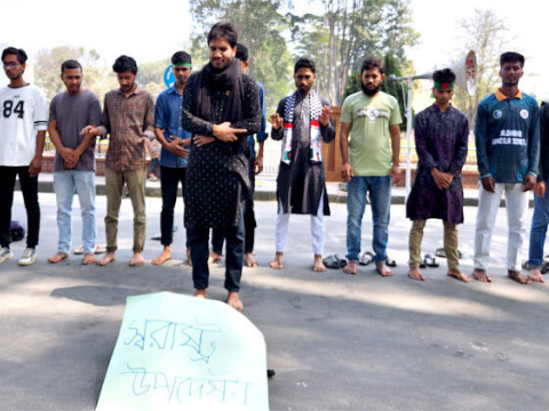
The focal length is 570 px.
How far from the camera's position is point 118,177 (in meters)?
5.69

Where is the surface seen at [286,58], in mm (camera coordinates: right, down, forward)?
(1068, -13305, 51425)

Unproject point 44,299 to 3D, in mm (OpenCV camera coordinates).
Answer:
(-1809, 741, 4354)

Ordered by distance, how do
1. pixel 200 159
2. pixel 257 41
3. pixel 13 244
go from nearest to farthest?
pixel 200 159
pixel 13 244
pixel 257 41

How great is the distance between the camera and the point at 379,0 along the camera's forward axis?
122 feet

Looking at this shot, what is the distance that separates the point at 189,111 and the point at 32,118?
232cm

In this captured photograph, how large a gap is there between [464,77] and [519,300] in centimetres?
475

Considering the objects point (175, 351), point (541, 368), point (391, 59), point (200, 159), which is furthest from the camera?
point (391, 59)

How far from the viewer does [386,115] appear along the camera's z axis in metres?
5.61

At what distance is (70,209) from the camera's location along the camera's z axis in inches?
223

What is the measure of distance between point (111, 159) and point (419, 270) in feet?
10.7

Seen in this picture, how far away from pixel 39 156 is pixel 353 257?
327 centimetres

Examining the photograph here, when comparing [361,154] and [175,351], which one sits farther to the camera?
[361,154]

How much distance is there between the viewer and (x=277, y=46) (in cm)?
4465

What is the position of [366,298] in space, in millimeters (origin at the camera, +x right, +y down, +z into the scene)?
(762, 775, 4758)

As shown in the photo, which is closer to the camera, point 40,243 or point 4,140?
point 4,140

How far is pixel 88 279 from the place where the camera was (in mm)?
5007

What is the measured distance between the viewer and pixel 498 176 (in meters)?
5.47

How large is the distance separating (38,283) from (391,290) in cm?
309

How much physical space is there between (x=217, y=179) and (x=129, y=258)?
7.60 ft

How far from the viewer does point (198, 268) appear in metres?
4.29

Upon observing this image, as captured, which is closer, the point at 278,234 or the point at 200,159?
the point at 200,159

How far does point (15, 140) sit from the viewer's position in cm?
542
